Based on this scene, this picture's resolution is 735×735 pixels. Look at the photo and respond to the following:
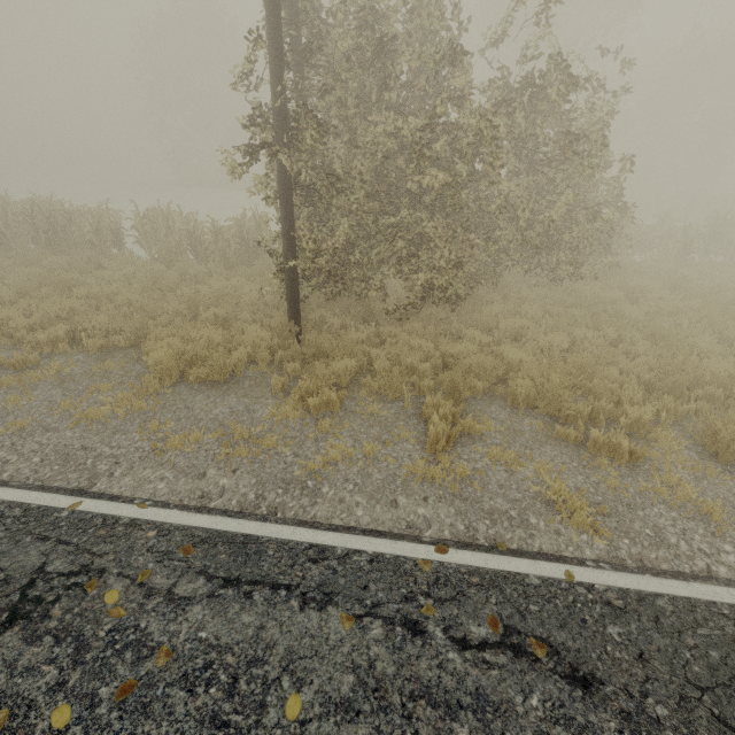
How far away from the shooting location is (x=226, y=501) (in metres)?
4.41

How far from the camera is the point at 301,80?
6.96 metres

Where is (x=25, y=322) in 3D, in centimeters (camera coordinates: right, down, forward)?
(-758, -101, 815)

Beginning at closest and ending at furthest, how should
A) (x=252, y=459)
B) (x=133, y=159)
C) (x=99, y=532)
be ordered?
(x=99, y=532), (x=252, y=459), (x=133, y=159)

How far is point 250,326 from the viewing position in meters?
8.22

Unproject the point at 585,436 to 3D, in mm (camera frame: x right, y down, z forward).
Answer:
(3331, 1063, 5625)

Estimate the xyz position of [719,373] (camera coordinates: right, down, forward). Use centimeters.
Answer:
(651, 12, 680)

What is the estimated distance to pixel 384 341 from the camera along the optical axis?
860cm

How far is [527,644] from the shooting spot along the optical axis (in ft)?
10.0

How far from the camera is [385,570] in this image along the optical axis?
11.8ft

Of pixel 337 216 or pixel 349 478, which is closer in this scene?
pixel 349 478

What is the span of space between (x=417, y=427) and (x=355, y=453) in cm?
111

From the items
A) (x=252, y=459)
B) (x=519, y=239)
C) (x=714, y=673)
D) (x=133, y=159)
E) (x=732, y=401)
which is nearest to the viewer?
(x=714, y=673)

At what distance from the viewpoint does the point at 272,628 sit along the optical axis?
3.10 m

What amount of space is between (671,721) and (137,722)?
379 centimetres

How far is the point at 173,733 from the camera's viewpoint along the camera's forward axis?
252 cm

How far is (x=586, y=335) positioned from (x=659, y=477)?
158 inches

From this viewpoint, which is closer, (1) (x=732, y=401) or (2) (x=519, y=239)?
(1) (x=732, y=401)

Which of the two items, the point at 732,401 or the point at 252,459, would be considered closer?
the point at 252,459

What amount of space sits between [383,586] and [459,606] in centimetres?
71

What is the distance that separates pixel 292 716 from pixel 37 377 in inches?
279

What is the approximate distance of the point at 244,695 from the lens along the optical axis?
8.88 feet
